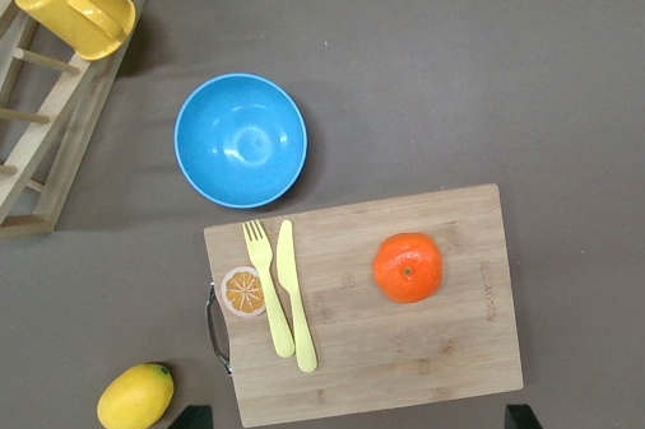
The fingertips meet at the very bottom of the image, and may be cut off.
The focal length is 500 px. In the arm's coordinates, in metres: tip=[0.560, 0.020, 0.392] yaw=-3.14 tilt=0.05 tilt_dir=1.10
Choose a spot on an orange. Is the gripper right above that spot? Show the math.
Orange: at (408, 267)
Spot straight below the gripper: (389, 245)
Error right in the picture ≈ 0.018 m
Error up in the picture ≈ -0.020 m
Picture right, in the arm's axes = (cos(yaw), sin(yaw)) = (cos(-3.14), sin(-3.14)) = (-1.000, -0.002)
Picture up, in the arm's axes = (-sin(yaw), cos(yaw)) = (0.002, -1.000)
Move = error right × picture right + error up × picture up = 0.018 × (-1.000, -0.002) + (-0.020) × (0.002, -1.000) = (-0.018, 0.020) m
New position = tip + move = (0.560, 0.020) + (-0.018, 0.020) = (0.542, 0.040) m
Distance to move = √((-0.018)² + 0.020²) = 0.027 m
Lined up (within 0.02 m)? 0.027 ≥ 0.02, so no
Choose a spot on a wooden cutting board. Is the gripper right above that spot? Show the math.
Wooden cutting board: at (389, 354)
Spot straight below the gripper: (389, 245)
Error right in the picture ≈ -0.004 m
Error up in the picture ≈ -0.132 m
Picture right, in the arm's axes = (cos(yaw), sin(yaw)) = (cos(-3.14), sin(-3.14)) = (-1.000, -0.002)
Picture up, in the arm's axes = (-sin(yaw), cos(yaw)) = (0.002, -1.000)
Move = error right × picture right + error up × picture up = -0.004 × (-1.000, -0.002) + (-0.132) × (0.002, -1.000) = (0.004, 0.132) m
New position = tip + move = (0.560, 0.020) + (0.004, 0.132) = (0.564, 0.152) m
Distance to move = √(0.004² + 0.132²) = 0.132 m
Lined up (within 0.02 m)? 0.132 ≥ 0.02, so no
